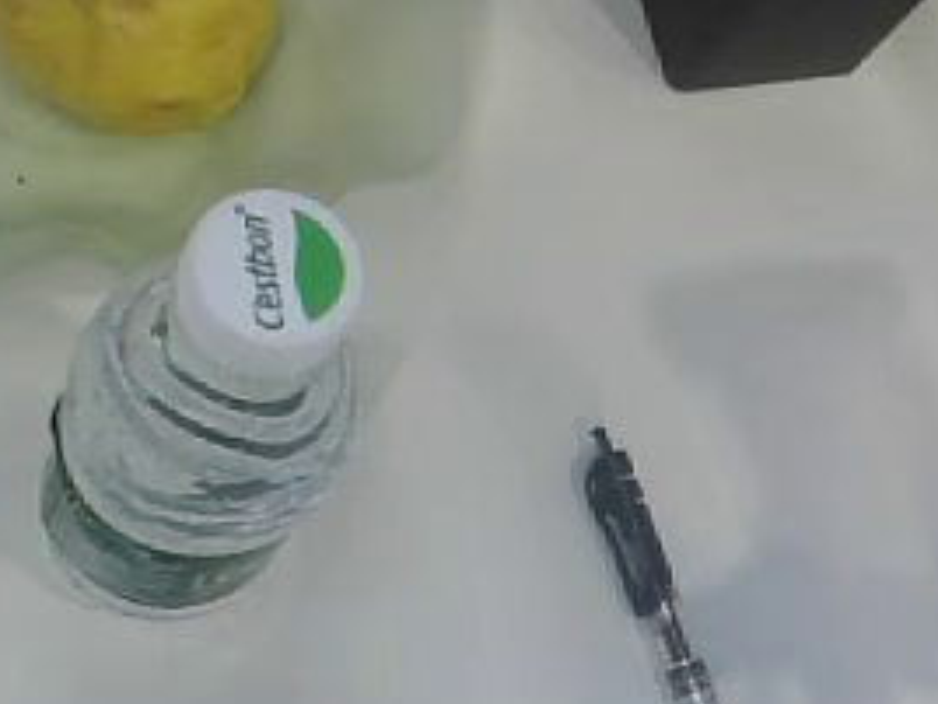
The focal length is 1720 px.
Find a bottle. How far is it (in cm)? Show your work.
Pixel: (204, 422)
Endpoints: (79, 353), (345, 451)
Apparent size = √((345 − 79)² + (451 − 353)²) = 283 px
True size ≈ 5.6 cm
Depth = focal length × true size / apparent size = 1720 × 5.6 / 283 = 34.0 cm
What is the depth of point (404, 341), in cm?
50.7
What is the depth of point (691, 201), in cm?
56.2
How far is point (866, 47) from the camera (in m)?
0.58
